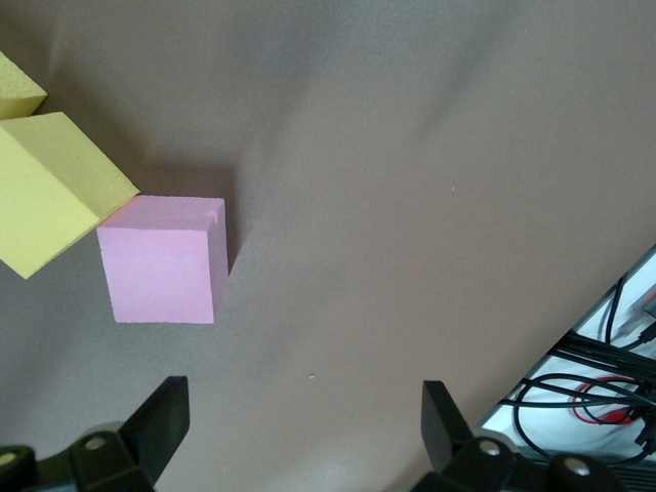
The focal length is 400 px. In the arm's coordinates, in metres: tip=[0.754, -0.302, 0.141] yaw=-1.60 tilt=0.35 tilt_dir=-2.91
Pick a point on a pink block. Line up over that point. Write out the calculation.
Pink block: pixel (162, 243)
Spot straight below the gripper: (298, 254)
Gap right in the picture ≈ -0.074 m
Gap up in the picture ≈ 0.039 m
Picture right, in the arm's axes = (cos(yaw), sin(yaw)) = (cos(-1.60), sin(-1.60)) = (-0.029, -1.000)
Picture up, in the arm's axes = (-sin(yaw), cos(yaw)) = (1.000, -0.029)
Move = gap right × picture right + gap up × picture up = -0.074 × (-0.029, -1.000) + 0.039 × (1.000, -0.029) = (0.041, 0.073) m
Target = tip + move = (0.754, -0.302) + (0.041, 0.073) = (0.795, -0.229) m
Distance to move = √(0.041² + 0.073²) = 0.084 m
Lined up before the move (within 0.02 m)? 0.084 ≥ 0.02, so no
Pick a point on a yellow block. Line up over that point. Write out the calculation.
Yellow block: pixel (22, 96)
Spot straight below the gripper: (298, 254)
Gap right in the picture ≈ -0.145 m
Gap up in the picture ≈ 0.115 m
Picture right, in the arm's axes = (cos(yaw), sin(yaw)) = (cos(-1.60), sin(-1.60)) = (-0.029, -1.000)
Picture up, in the arm's axes = (-sin(yaw), cos(yaw)) = (1.000, -0.029)
Move = gap right × picture right + gap up × picture up = -0.145 × (-0.029, -1.000) + 0.115 × (1.000, -0.029) = (0.119, 0.142) m
Target = tip + move = (0.754, -0.302) + (0.119, 0.142) = (0.873, -0.160) m
Distance to move = √(0.119² + 0.142²) = 0.185 m
Lined up before the move (within 0.02 m)? 0.185 ≥ 0.02, so no
